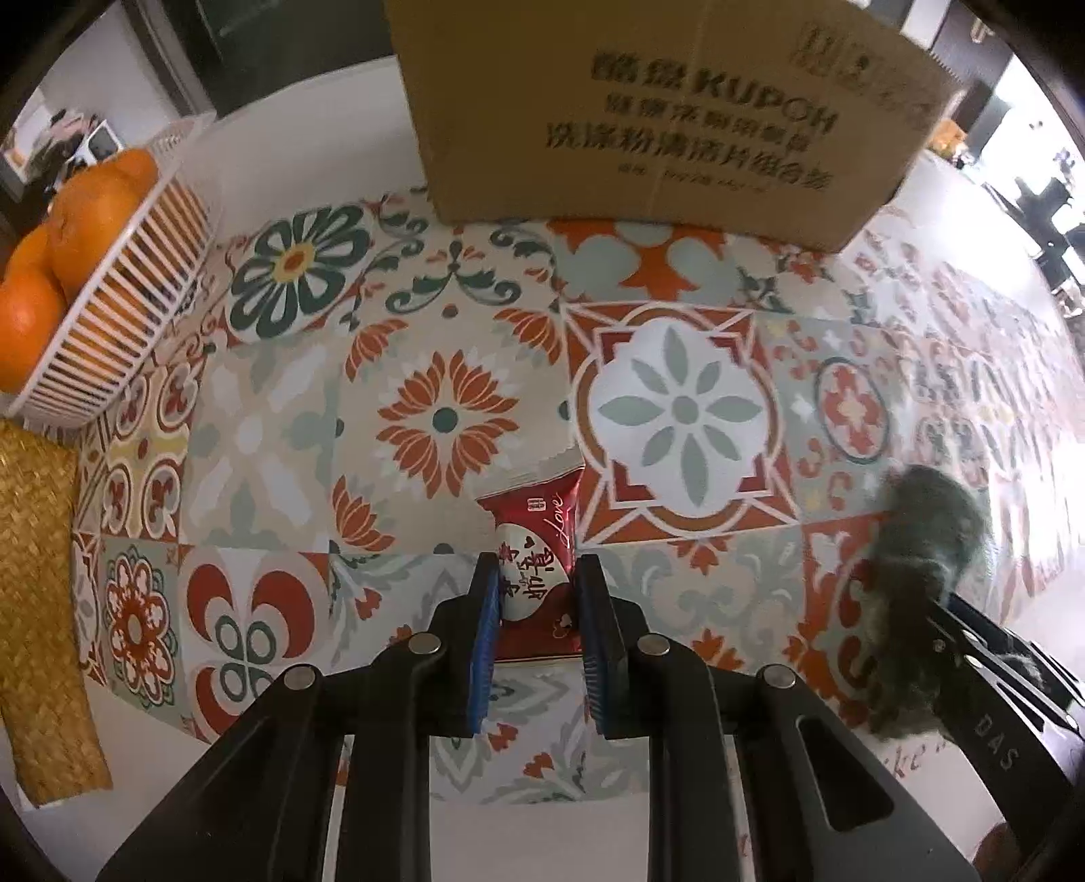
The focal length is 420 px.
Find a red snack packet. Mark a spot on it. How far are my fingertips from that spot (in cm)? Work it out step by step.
Where the fingertips would meet: at (536, 570), depth ≈ 13.1 cm
Red snack packet: at (533, 513), depth ≈ 11.3 cm
Forward = object depth - fingertip depth = 11.3 - 13.1 = -1.8 cm
Right of the fingertips ≈ -0.1 cm
Down from the fingertips ≈ -2.1 cm
Distance = sqrt(forward^2 + right^2 + down^2) = sqrt((-1.8)^2 + (-0.1)^2 + (-2.1)^2) = 2.8 cm
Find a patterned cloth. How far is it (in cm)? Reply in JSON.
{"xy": [280, 479], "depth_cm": 14.9}
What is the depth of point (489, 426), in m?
0.154
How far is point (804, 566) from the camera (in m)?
0.139
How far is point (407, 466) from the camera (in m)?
0.150
